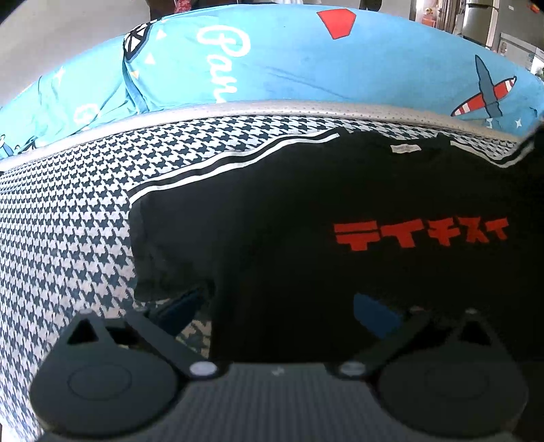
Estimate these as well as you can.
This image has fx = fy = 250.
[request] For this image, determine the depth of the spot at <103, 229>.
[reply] about 236 millimetres
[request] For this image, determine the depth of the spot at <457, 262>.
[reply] about 189 millimetres
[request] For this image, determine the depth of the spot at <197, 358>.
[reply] about 64 millimetres
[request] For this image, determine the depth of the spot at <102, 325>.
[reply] about 71 millimetres
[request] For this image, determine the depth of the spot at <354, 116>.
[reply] about 333 millimetres
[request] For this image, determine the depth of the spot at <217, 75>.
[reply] about 328 millimetres
